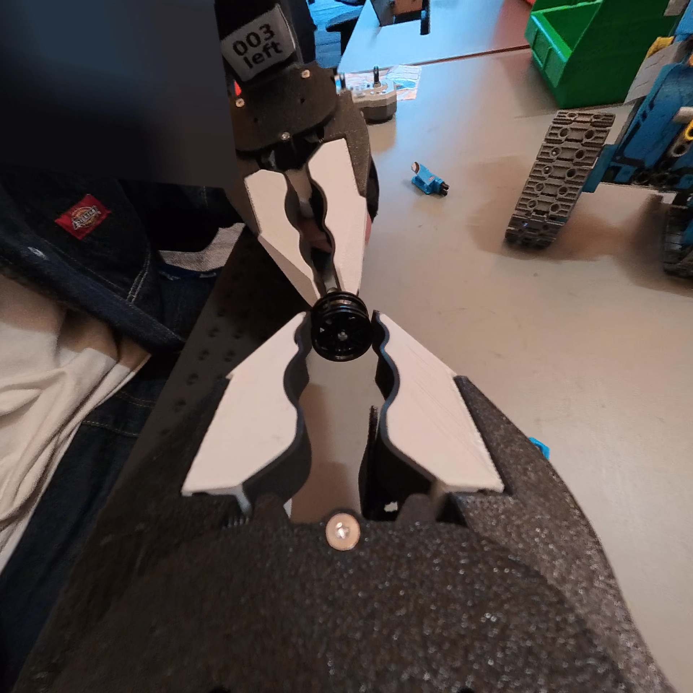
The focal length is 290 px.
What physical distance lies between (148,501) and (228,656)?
34 mm

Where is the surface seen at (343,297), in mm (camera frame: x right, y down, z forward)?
(-1, -24, 142)

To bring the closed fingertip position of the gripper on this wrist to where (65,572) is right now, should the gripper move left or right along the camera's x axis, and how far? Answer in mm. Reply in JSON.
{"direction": "left", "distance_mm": 242}

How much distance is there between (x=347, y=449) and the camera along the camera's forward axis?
0.640 feet

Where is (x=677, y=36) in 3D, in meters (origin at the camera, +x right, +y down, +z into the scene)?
(0.200, -0.187, 0.176)

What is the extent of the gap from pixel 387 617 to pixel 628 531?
18.8cm

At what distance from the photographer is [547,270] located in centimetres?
24.9

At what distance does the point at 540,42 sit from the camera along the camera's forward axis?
40.0cm

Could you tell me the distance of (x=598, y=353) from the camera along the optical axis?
20.4cm

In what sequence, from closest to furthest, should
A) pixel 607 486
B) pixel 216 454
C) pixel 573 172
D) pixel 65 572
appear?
pixel 216 454, pixel 607 486, pixel 573 172, pixel 65 572

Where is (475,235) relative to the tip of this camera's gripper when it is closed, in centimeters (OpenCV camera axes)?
(12.7, -9.3, 13.1)

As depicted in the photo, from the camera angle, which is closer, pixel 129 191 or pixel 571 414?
pixel 571 414

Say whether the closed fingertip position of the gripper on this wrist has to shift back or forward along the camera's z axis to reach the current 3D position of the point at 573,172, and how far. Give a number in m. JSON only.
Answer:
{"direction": "forward", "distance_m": 0.068}

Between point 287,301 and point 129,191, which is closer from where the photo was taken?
point 287,301

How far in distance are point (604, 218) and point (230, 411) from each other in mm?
358

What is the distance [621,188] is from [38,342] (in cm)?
56.2

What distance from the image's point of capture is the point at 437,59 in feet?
1.740

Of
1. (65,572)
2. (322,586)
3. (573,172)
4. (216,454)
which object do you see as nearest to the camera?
(322,586)

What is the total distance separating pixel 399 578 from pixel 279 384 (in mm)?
58

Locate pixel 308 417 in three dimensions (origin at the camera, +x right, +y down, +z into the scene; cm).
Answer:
(-2.7, 5.1, 21.1)

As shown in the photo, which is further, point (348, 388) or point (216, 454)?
point (348, 388)

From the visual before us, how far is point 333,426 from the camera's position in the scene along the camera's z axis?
20.5cm

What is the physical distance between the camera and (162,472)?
0.066m

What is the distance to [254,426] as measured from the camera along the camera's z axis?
0.251 ft

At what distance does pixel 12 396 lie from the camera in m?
0.242

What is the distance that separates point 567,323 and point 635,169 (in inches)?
4.44

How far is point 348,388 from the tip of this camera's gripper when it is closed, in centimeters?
8.2
